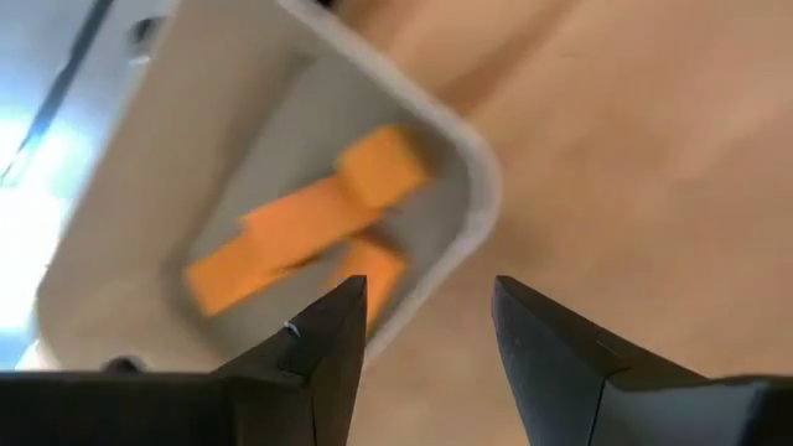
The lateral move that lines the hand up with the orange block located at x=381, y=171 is 2 centimeters to the left.
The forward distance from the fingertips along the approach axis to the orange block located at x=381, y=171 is 8 centimeters.
